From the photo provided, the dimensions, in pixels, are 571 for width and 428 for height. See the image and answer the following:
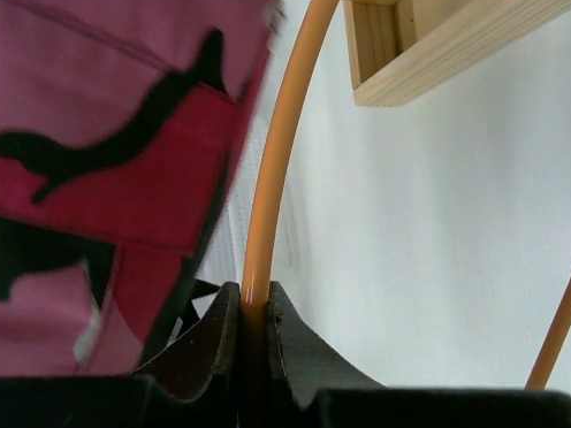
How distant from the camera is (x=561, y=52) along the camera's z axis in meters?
0.30

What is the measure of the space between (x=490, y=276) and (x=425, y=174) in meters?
0.12

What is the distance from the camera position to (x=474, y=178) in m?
0.37

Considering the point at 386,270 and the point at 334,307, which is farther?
the point at 334,307

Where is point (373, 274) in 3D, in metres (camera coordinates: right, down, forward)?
(0.101, 0.070, 0.521)

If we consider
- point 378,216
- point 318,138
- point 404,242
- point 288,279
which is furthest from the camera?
point 288,279

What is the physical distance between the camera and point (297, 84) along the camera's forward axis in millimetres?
121

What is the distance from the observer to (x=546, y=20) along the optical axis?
0.30 m

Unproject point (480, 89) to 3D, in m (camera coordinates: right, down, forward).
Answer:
(0.153, -0.098, 0.363)

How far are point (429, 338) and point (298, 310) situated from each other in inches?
13.08

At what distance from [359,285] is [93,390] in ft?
1.75

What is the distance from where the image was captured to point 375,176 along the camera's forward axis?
1.665ft

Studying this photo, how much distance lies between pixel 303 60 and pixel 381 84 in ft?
0.98

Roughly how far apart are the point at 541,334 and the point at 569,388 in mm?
37

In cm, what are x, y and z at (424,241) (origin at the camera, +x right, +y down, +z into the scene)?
(13.2, 2.6, 43.3)

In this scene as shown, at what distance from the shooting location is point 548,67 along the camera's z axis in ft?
1.01

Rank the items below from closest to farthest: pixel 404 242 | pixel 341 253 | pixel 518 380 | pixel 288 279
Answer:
pixel 518 380 → pixel 404 242 → pixel 341 253 → pixel 288 279

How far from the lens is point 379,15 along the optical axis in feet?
1.46

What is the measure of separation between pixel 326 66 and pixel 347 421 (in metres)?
0.61

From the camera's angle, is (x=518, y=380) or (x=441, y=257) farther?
(x=441, y=257)

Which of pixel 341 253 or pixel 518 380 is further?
pixel 341 253

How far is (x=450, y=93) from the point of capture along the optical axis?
0.39 meters

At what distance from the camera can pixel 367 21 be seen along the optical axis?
1.445ft
